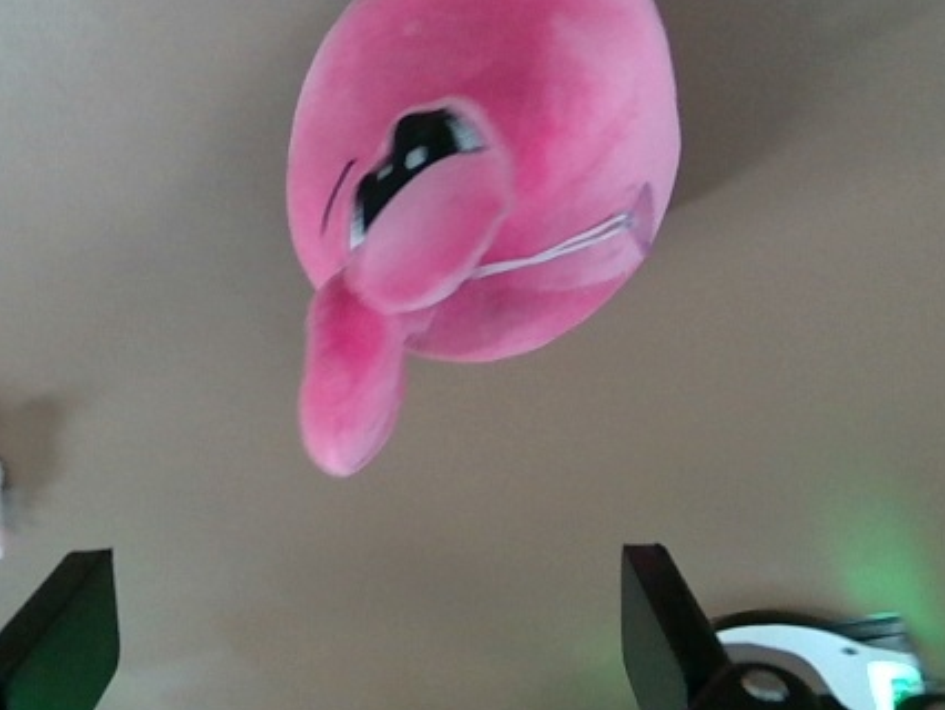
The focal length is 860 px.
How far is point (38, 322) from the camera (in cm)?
56.7
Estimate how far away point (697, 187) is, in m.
0.415
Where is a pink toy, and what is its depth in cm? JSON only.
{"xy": [482, 154], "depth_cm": 23.4}
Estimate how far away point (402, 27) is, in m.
0.298
